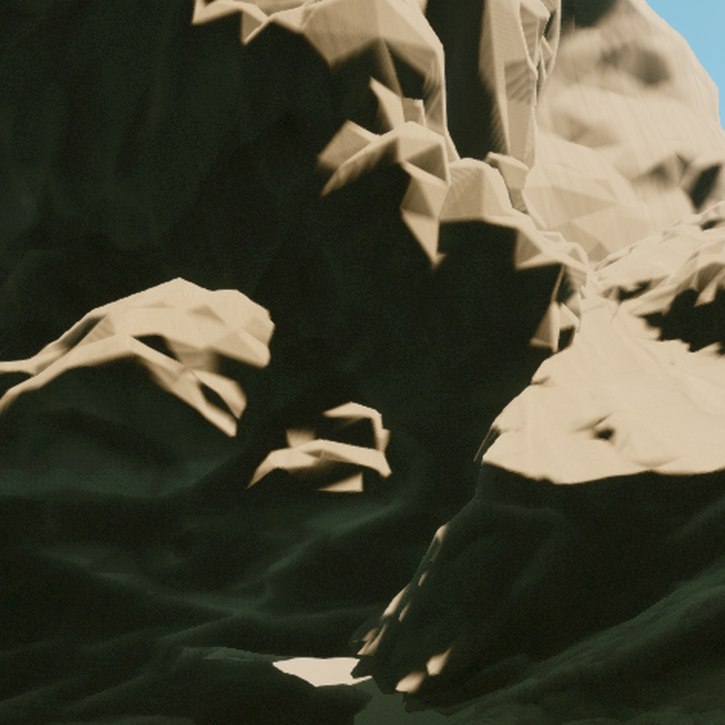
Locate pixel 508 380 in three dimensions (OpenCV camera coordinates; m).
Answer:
(3.82, 0.51, 12.78)

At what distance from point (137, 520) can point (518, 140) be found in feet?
55.6

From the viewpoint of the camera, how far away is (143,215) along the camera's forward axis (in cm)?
1415

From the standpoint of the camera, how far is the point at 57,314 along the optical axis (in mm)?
12608

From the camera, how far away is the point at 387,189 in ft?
38.4

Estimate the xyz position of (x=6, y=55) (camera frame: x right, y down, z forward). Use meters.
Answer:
(-9.10, -7.80, 13.28)

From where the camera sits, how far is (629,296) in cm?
1460

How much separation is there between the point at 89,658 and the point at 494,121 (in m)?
20.2

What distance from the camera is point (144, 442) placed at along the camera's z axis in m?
10.2

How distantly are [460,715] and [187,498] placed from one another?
58101 millimetres

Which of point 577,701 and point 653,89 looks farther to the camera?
point 653,89

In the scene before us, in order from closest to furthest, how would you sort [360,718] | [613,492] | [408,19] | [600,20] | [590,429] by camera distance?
[613,492] < [590,429] < [408,19] < [600,20] < [360,718]

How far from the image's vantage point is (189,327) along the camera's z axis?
9.94 m

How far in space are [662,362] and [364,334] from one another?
284 inches

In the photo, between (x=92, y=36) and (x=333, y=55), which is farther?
(x=92, y=36)

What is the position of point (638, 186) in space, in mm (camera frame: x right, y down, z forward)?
(12341, -7809, 22279)

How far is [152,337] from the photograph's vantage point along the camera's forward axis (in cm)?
941

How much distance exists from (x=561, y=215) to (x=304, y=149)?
11990 millimetres

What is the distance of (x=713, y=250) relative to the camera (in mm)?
13150

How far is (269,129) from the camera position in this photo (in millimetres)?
12454

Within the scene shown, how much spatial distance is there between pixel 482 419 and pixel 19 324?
1244 centimetres

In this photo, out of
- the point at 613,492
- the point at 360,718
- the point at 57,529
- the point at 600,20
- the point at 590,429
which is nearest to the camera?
the point at 613,492

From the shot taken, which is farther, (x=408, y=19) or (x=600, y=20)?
(x=600, y=20)
